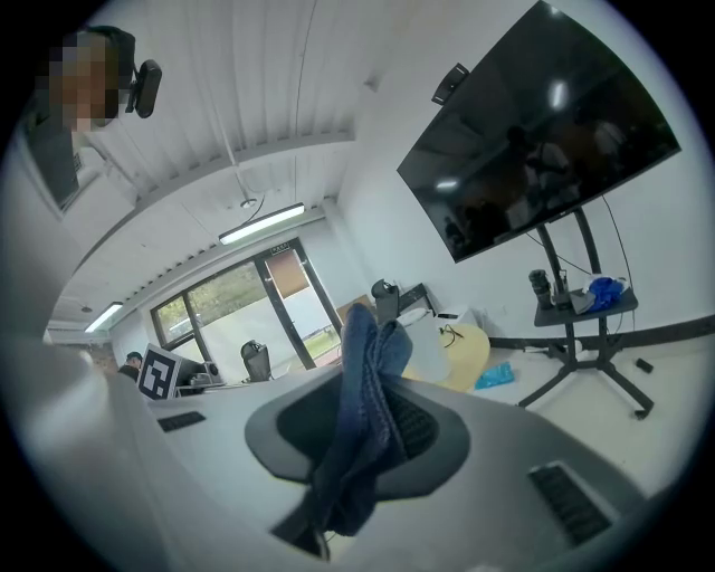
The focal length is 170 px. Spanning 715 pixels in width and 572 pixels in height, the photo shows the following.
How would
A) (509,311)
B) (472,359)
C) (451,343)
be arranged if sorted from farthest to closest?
(509,311) → (451,343) → (472,359)

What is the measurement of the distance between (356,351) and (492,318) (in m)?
1.662

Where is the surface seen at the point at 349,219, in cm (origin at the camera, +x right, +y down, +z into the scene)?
(-18.8, -108.5, 275.1)

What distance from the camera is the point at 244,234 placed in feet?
6.195

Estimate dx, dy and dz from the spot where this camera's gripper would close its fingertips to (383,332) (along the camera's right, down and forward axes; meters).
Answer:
(0.023, -0.020, 0.001)

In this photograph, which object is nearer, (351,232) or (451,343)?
(451,343)

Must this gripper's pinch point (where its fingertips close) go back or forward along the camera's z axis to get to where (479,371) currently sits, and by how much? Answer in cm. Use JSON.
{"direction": "forward", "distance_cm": 32.3}

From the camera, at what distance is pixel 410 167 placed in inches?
33.27

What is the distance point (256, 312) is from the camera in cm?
278.2

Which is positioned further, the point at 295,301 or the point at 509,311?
the point at 295,301

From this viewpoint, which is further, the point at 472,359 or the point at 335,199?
the point at 335,199

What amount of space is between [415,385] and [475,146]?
36.18 inches

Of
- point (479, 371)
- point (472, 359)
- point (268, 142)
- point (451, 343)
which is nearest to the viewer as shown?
point (479, 371)

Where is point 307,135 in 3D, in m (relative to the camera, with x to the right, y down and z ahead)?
(-0.591, -1.663, 1.482)

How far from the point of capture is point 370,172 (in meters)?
1.766

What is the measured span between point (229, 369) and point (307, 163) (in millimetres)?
3670

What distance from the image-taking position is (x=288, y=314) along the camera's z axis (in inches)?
115.59

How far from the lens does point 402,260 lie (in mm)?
2019

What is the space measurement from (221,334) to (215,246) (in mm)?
1614

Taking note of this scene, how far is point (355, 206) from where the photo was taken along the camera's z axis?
238.2 centimetres

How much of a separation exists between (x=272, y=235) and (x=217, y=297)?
1609 mm

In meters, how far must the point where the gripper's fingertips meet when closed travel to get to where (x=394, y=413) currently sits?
0.044

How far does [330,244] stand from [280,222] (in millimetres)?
998

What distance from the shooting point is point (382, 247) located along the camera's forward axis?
226.1 cm

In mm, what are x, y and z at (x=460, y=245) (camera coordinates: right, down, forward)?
(554, -208, 829)

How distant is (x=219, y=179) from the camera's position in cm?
136.9

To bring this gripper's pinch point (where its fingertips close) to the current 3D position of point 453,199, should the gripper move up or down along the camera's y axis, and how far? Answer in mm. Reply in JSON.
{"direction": "up", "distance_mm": 484}
